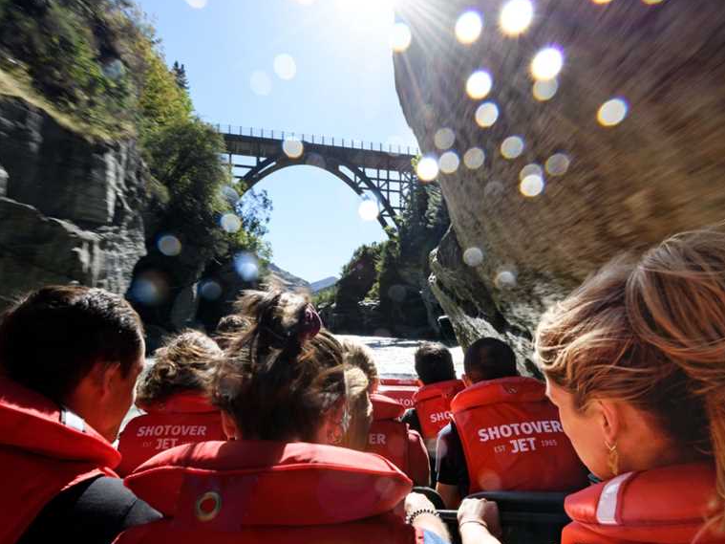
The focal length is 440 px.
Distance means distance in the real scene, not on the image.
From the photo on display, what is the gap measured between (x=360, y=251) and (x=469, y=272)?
51163mm

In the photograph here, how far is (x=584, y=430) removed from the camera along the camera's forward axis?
1088mm

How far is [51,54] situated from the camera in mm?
8476

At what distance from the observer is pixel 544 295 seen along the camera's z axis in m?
3.16

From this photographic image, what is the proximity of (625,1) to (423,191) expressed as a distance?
34.7 m

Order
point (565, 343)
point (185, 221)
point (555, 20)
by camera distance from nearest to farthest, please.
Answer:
point (565, 343) → point (555, 20) → point (185, 221)

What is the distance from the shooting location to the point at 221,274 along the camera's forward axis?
25.0 m

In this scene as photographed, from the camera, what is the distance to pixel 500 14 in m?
2.13

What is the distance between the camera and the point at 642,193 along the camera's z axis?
182 centimetres

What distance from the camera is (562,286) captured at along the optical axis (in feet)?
9.41

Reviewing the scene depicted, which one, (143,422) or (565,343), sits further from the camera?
(143,422)

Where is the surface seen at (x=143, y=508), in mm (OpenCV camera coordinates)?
(-529, 570, 1037)

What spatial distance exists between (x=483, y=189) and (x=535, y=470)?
5.66 ft

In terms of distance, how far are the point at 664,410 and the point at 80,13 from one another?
12940mm

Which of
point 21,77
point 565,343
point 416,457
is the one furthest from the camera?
point 21,77

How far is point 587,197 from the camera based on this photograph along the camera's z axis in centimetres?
209

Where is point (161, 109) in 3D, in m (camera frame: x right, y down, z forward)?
(-8.82, -7.13, 19.03)

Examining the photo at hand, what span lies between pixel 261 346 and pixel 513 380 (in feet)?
5.44

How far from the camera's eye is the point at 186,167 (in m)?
18.8

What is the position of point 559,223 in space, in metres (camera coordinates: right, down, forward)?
(1.07, -0.26, 2.42)

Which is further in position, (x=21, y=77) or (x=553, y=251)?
(x=21, y=77)

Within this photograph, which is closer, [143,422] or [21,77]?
[143,422]

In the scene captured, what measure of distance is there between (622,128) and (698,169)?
30 centimetres
